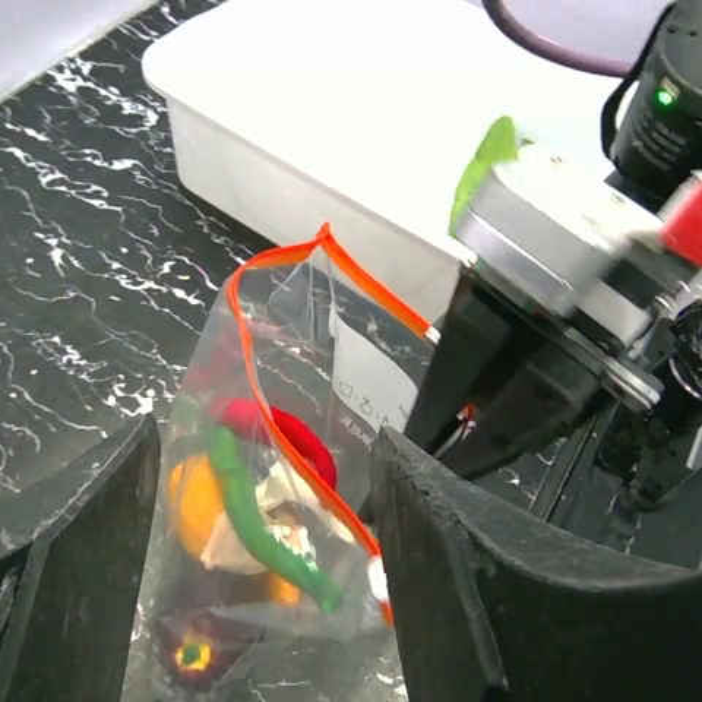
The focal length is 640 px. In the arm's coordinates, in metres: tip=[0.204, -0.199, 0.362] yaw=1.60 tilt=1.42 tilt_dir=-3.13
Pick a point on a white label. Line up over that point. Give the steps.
White label: pixel (386, 388)
Where the gripper would land: (200, 640)
Offset right in the picture ≈ 0.072 m
Offset up in the picture ≈ 0.082 m
Picture right, in the arm's axes = (cos(yaw), sin(yaw)) = (cos(1.60), sin(1.60)) = (-0.029, 1.000)
Picture up, in the arm's axes = (-sin(yaw), cos(yaw)) = (-1.000, -0.029)
Move = offset right × picture right + offset up × picture up = 0.072 × (-0.029, 1.000) + 0.082 × (-1.000, -0.029) = (-0.084, 0.070) m
Target = tip + move = (0.204, -0.199) + (-0.084, 0.070) = (0.120, -0.129) m
Distance to move = √((-0.084)² + 0.070²) = 0.109 m
Lined up already (within 0.02 m)? 0.109 ≥ 0.02, so no
